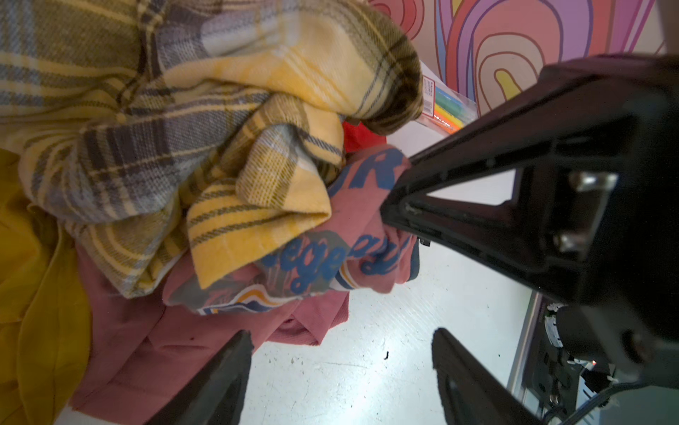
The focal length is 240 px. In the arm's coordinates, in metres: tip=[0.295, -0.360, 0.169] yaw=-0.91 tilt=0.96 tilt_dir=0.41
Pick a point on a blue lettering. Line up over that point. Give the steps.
Blue lettering: pixel (390, 157)
Where the gripper would land: (285, 340)
Gap right in the image ~ 0.018 m
Gap up in the image ~ 0.074 m
Image right, in the arm's axes = (cos(yaw), sin(yaw)) = (cos(-0.91), sin(-0.91)) = (0.614, -0.790)
Image up, in the arm's axes = (-sin(yaw), cos(yaw)) = (0.790, 0.614)
Move = gap right * image right + gap up * image up = 0.018 * (0.614, -0.790) + 0.074 * (0.790, 0.614) = (0.070, 0.031) m
Goal = tip + move = (0.295, -0.360) + (0.070, 0.031) = (0.365, -0.329) m
Distance to move = sqrt(0.070**2 + 0.031**2) = 0.077 m
Already lined up (within 0.02 m)? 0.077 >= 0.02, so no
